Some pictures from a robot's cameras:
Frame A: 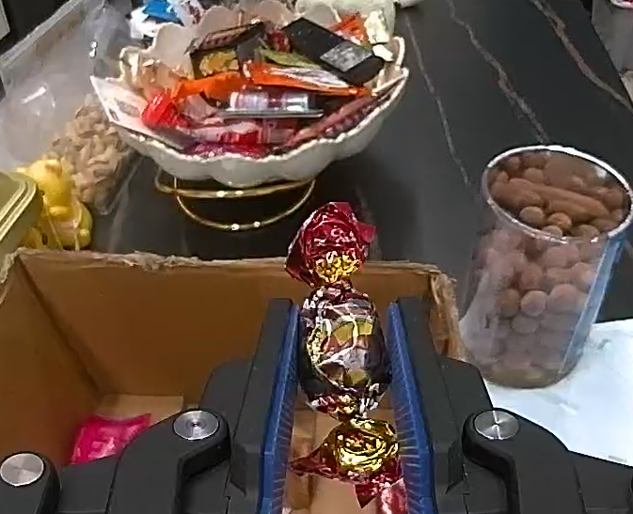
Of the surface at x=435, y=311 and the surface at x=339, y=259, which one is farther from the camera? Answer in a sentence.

It's the surface at x=435, y=311.

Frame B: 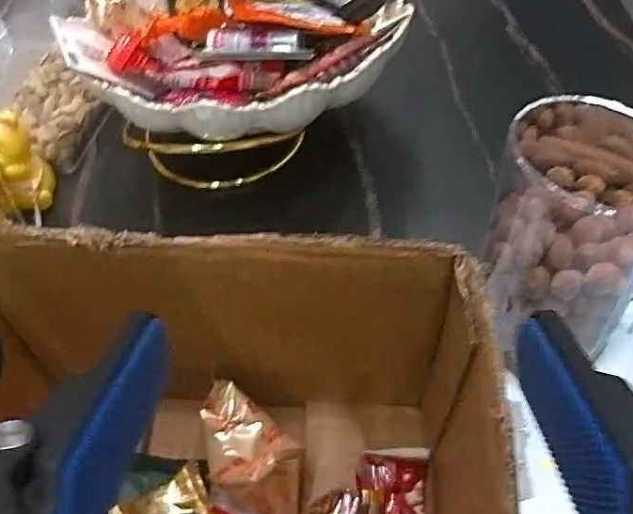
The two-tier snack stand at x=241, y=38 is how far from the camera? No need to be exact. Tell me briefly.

Roughly 377mm.

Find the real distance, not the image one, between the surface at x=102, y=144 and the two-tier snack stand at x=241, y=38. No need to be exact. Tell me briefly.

Somewhere around 196mm.

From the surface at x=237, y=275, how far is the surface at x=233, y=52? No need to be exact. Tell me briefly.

Somewhere around 208mm.

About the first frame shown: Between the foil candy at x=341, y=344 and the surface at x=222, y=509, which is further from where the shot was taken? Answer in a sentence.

It's the foil candy at x=341, y=344.

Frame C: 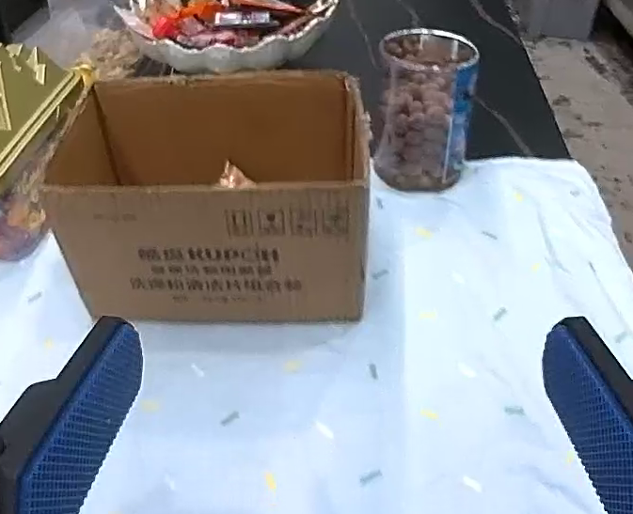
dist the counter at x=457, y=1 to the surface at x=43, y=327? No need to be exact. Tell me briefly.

About 861mm, straight-line.

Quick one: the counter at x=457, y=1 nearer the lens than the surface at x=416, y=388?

no

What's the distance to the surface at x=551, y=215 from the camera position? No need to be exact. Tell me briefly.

Approximately 544mm.

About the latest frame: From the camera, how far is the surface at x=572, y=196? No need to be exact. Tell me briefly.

About 563mm from the camera.

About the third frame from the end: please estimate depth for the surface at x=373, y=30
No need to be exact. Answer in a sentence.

I'd say 524mm.

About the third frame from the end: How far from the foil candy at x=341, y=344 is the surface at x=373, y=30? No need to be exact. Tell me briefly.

~477mm

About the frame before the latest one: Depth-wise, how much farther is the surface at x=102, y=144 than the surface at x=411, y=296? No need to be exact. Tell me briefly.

Just about 267mm.

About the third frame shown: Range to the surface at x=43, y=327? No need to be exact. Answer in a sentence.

It's 474mm away.

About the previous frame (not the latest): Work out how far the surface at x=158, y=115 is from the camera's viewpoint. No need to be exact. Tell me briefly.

369mm.

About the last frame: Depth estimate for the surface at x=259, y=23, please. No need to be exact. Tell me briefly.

630mm, roughly.

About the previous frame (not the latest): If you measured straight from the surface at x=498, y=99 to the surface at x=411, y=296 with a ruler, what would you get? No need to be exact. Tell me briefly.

~349mm

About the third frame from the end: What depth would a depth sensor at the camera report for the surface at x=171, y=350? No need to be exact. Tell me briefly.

342mm.

